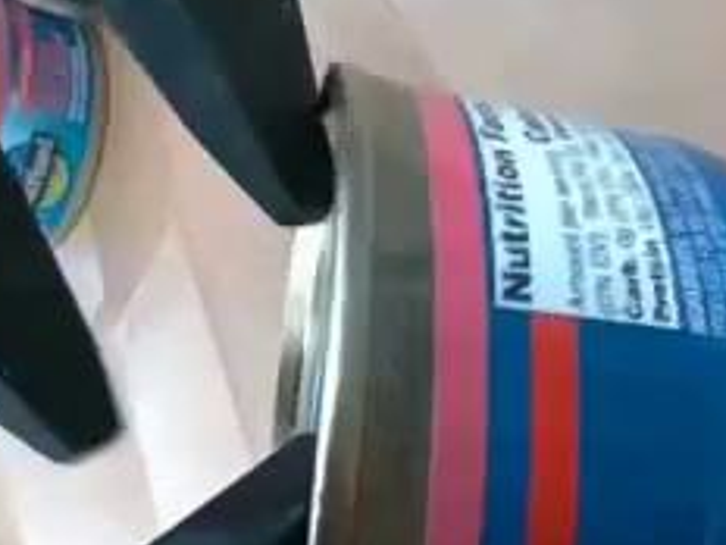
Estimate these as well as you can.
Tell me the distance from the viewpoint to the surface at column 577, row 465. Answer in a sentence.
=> In this image, the depth of the surface at column 577, row 465 is roughly 7.7 centimeters.
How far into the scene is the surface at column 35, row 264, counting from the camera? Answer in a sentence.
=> The surface at column 35, row 264 sits 12.7 centimeters from the camera.
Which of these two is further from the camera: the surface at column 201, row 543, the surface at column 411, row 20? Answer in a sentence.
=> Of the surface at column 201, row 543 and the surface at column 411, row 20, the one farther from the camera is the surface at column 411, row 20.
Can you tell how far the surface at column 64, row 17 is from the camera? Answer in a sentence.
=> The z-distance from the camera to the surface at column 64, row 17 is 32.0 centimeters.
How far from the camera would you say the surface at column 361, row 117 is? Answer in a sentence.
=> Looking through the camera, the surface at column 361, row 117 is about 9.0 centimeters away.
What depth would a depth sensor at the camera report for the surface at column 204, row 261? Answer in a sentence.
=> The surface at column 204, row 261 is at a depth of 25.6 centimeters.
